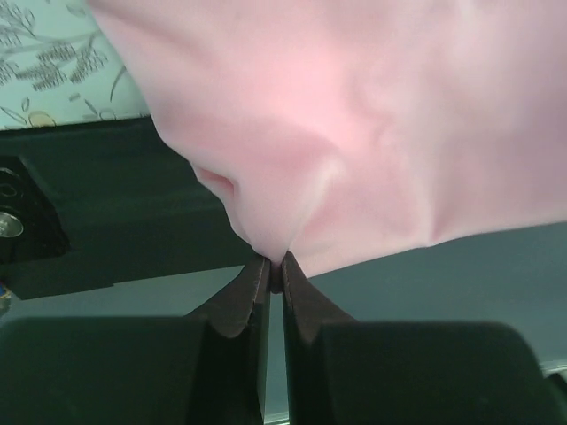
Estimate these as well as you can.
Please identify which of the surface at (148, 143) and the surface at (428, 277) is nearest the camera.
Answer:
the surface at (148, 143)
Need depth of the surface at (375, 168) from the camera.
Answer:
0.161 metres
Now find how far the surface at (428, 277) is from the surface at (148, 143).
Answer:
0.265 metres
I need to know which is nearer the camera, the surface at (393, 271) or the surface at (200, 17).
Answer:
the surface at (200, 17)
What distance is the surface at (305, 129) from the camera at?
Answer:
0.157 metres
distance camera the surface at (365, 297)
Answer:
0.323 metres
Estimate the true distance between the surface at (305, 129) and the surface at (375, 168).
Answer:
0.037 metres
